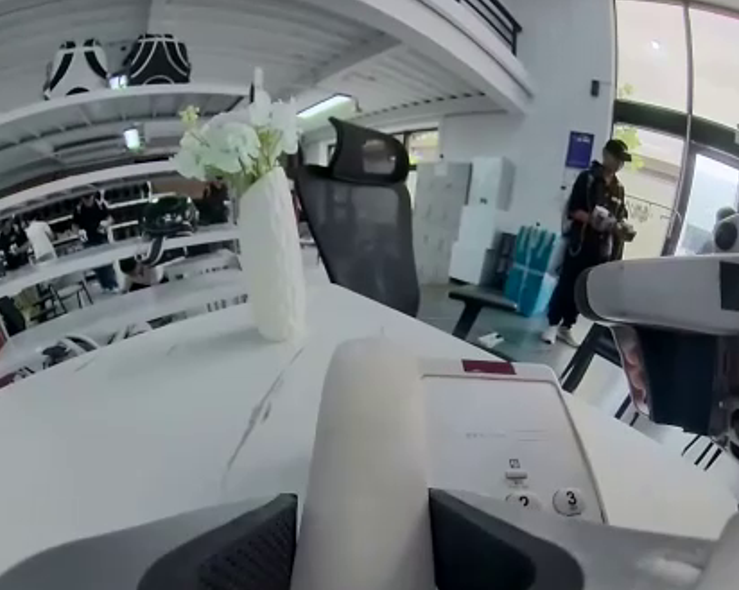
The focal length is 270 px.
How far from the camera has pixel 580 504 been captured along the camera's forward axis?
0.094 meters

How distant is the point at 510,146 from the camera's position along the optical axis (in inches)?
116.08

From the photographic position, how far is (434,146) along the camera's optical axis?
3.888m

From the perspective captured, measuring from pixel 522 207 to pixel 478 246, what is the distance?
689mm

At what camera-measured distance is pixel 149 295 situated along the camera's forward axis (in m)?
1.599

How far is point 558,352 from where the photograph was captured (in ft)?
6.520

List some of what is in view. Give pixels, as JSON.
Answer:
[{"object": "handset", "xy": [363, 434]}]

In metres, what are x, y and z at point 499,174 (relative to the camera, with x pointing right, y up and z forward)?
(1.411, 1.368, 2.834)

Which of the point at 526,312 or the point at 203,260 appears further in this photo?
the point at 526,312

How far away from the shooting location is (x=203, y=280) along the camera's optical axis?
1.863m

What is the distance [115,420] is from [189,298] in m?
1.608

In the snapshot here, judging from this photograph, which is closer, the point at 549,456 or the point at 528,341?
the point at 549,456

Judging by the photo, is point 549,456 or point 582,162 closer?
point 549,456

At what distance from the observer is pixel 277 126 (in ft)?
0.799

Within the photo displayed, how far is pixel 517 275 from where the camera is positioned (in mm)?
2504

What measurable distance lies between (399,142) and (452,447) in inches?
36.08

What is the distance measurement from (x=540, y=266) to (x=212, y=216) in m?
2.855

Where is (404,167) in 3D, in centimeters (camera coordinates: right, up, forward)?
(11.3, 42.0, 87.9)
